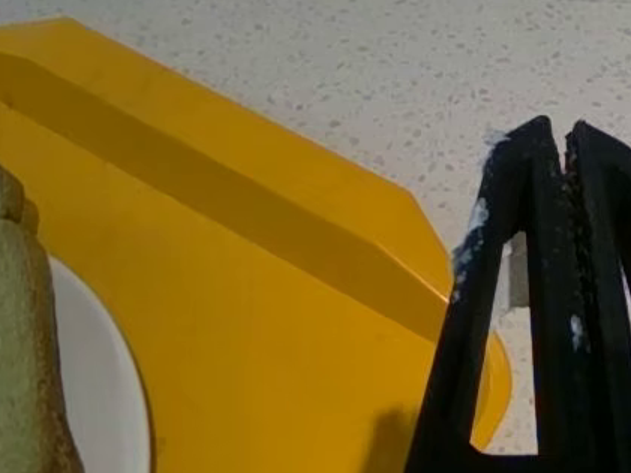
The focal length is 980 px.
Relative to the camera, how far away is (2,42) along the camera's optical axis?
1.381 feet

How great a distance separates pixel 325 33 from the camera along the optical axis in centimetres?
43.2

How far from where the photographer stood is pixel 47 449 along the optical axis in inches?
13.20

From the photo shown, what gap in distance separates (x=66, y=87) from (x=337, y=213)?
128 mm

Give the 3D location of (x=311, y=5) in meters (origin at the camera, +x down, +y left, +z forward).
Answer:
(-0.106, 0.001, 0.440)

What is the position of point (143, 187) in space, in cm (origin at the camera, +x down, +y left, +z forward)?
(-2.1, 6.8, 40.6)

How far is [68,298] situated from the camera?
368 millimetres

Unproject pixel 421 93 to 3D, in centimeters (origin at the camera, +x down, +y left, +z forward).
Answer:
(-6.2, -4.6, 41.0)

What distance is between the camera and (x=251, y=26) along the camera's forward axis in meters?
0.439

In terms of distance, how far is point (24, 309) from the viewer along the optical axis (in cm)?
35.3

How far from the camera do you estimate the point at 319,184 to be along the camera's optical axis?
0.363 metres

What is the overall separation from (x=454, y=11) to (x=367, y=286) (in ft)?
0.475

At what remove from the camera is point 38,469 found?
0.332 m

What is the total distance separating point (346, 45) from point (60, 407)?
191mm

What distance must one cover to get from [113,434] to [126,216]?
9.4cm

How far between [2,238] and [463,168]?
0.174 metres

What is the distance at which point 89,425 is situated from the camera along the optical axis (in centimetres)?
35.0
